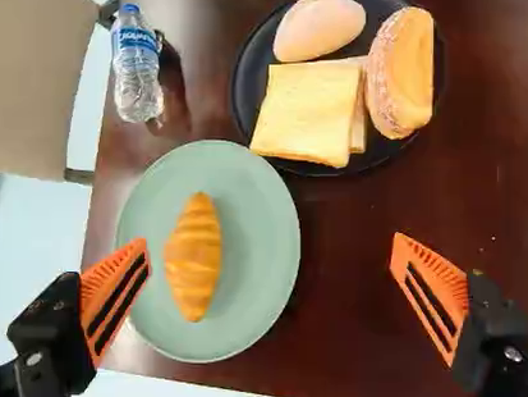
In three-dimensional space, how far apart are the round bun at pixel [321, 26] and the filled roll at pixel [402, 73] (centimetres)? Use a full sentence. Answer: The round bun at pixel [321, 26] and the filled roll at pixel [402, 73] are 11.0 centimetres apart.
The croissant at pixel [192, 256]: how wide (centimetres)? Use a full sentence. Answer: The span of the croissant at pixel [192, 256] from edge to edge is 6.7 centimetres.
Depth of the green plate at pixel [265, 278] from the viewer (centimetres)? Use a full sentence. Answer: The green plate at pixel [265, 278] lies at roughly 33.9 centimetres from the camera.
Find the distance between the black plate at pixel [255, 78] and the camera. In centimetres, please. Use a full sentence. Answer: In this image, the depth of the black plate at pixel [255, 78] is roughly 40.9 centimetres.
